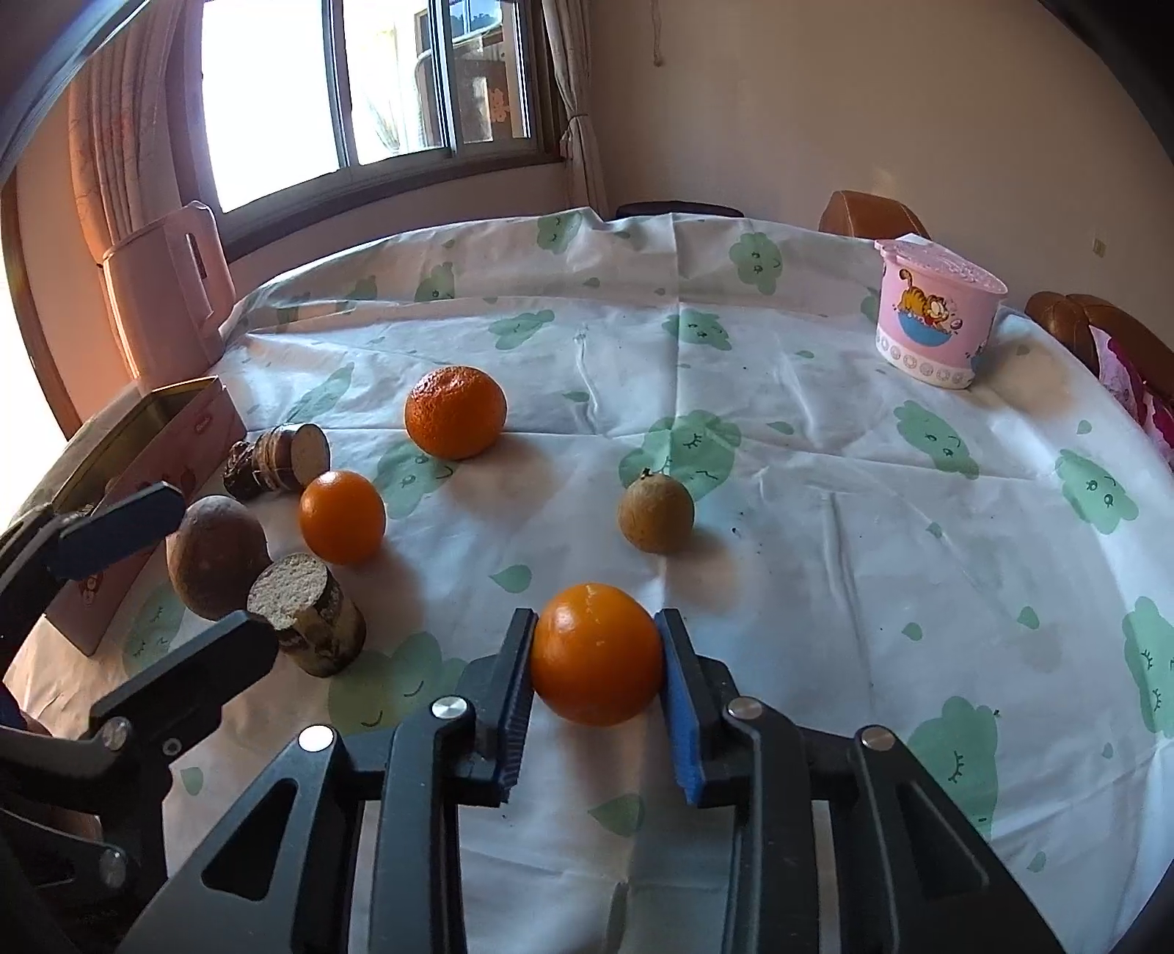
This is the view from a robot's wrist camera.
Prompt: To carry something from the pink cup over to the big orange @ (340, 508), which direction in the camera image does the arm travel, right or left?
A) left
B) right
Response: A) left

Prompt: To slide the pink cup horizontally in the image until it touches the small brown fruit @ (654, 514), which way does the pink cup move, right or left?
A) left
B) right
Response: A) left

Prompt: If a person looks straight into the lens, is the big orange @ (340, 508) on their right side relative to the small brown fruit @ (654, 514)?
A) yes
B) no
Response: A) yes

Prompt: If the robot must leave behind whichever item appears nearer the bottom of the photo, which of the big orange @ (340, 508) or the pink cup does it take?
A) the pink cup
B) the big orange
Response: A) the pink cup

